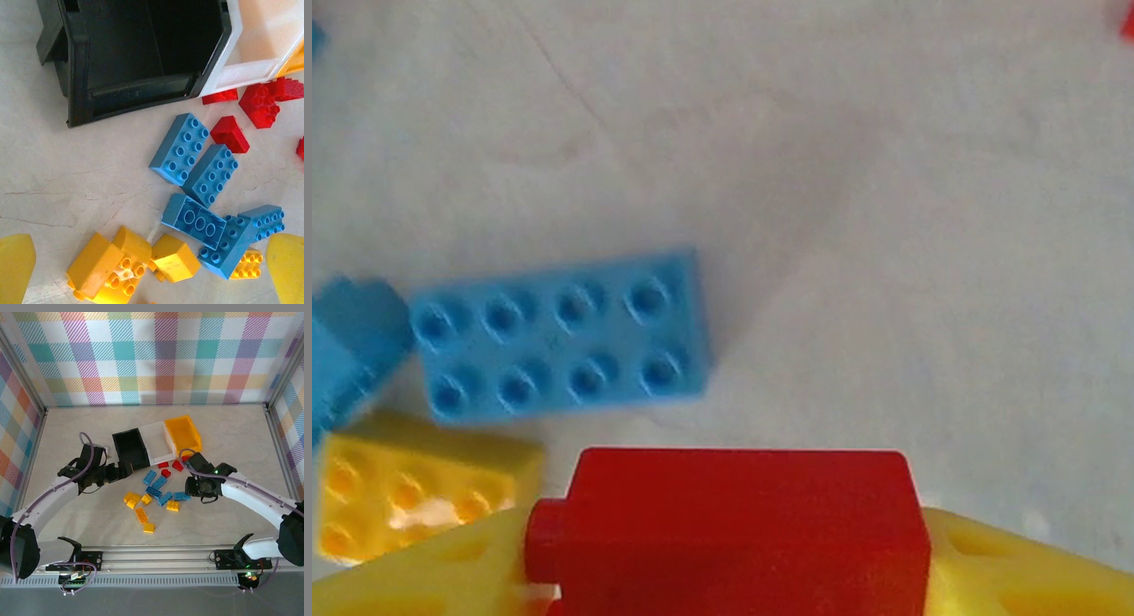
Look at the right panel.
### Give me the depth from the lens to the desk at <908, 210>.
The depth is 16.9 centimetres.

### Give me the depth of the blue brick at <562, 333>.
The depth is 16.1 centimetres.

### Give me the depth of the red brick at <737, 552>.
The depth is 7.6 centimetres.

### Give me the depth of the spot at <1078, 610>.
The depth is 7.2 centimetres.

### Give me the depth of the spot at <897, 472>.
The depth is 8.7 centimetres.

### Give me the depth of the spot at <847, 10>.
The depth is 16.2 centimetres.

